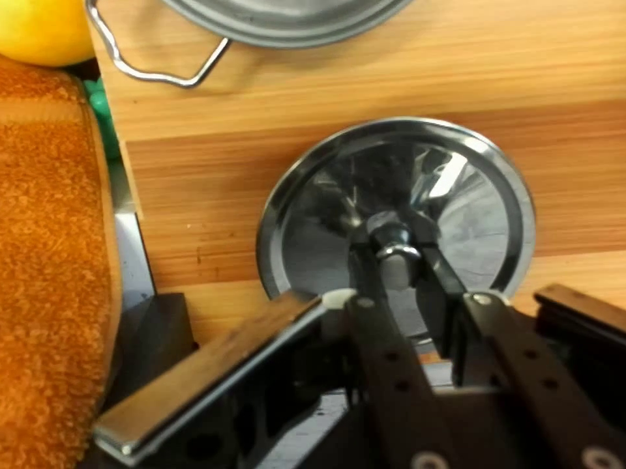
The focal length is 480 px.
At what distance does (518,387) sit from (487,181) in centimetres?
9.2

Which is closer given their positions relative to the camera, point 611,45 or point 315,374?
point 315,374

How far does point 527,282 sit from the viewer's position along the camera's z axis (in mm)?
201

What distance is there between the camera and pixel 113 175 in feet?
0.705

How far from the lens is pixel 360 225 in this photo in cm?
17.4

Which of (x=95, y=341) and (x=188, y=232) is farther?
(x=188, y=232)

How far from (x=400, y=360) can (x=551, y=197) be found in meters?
0.121

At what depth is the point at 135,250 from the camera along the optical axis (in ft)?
0.649

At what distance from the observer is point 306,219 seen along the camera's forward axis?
177mm

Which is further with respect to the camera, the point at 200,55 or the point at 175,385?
the point at 200,55

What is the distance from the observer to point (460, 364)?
0.440ft

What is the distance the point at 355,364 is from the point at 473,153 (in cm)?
9.2

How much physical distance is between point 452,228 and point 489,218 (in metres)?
0.014

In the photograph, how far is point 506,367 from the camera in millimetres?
98

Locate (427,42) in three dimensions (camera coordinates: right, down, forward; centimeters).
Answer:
(3.9, -6.6, 16.2)

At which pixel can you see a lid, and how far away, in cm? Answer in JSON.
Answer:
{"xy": [387, 176], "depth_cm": 16.8}

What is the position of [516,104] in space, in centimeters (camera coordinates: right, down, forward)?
(7.3, -4.7, 17.0)

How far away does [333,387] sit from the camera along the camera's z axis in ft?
0.405
